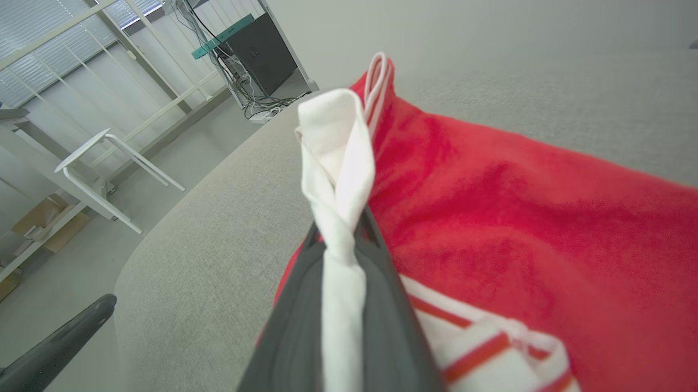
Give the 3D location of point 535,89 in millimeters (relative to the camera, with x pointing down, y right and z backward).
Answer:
(-107, 193, -269)

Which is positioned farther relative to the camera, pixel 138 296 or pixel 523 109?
pixel 138 296

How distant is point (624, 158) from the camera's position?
6.36 inches

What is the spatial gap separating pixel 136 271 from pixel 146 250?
1.36 inches

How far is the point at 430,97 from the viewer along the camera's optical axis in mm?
358

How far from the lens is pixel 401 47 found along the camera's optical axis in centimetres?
65.0

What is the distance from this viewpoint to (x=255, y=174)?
14.35 inches

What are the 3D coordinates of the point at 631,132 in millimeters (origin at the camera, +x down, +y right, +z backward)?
(-42, 196, -176)

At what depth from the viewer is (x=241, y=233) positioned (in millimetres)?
273

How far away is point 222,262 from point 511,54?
2.013ft

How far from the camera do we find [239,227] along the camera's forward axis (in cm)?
28.2

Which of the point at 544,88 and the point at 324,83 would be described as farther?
the point at 324,83

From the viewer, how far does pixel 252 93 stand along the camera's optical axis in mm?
1703

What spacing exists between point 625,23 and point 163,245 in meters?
0.743

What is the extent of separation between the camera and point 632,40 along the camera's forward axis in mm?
388

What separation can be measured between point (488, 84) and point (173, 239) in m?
0.441

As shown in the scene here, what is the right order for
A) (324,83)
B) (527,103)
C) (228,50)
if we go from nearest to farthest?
(527,103) → (324,83) → (228,50)
